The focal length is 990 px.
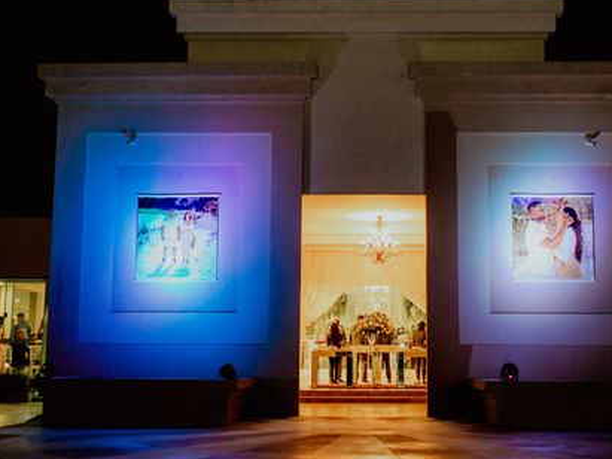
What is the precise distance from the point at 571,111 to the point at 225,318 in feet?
17.5

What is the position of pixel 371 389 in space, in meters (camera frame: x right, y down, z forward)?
(1.06, 2.58, 16.08)

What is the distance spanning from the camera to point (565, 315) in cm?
1268

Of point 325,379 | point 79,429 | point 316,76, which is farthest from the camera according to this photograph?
point 325,379

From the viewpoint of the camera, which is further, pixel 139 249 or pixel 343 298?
pixel 343 298

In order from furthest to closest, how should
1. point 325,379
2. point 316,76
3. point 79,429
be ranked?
point 325,379 → point 316,76 → point 79,429

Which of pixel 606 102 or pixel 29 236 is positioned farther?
pixel 29 236

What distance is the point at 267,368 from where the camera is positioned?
1277 centimetres

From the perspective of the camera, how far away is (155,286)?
512 inches

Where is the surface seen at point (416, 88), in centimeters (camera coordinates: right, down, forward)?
(148, -189, 1316)

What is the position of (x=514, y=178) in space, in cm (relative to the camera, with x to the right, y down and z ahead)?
(276, -68, 1296)

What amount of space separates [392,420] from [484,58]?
526 cm

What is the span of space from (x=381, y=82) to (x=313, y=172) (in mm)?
1577

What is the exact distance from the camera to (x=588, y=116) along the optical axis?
13008 millimetres

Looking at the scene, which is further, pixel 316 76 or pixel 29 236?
pixel 29 236

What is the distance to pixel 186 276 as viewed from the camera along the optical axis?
42.6ft

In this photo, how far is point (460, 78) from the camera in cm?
1296

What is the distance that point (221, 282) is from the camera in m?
12.9

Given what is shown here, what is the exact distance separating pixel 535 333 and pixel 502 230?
4.55ft

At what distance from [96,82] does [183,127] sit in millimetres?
1325

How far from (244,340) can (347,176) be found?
2.55 metres

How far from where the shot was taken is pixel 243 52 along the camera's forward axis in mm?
14045

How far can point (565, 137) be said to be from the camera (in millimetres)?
13012
